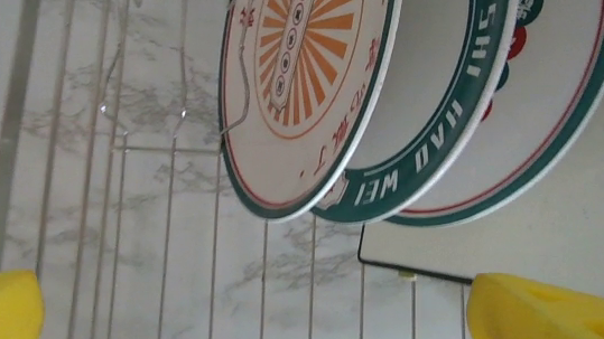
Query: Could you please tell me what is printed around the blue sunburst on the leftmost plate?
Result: The sunburst is actually orange, and there are Chinese characters printed around it.
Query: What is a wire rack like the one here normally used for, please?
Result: It is normally used for holding dishes upright so they can drain or be stored.
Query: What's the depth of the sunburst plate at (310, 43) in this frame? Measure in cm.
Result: 20.2 cm
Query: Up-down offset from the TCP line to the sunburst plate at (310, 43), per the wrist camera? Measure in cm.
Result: up 2.1 cm
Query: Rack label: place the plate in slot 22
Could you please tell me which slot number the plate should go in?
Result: Slot 22.
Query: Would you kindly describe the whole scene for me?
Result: Several round, decorated plates stand on edge next to a metal wire rack. Behind the wires is a pale surface with a grey marble pattern, and a plain light-coloured panel is at the right. Yellow gripper fingers show at the lower left and lower right edges.
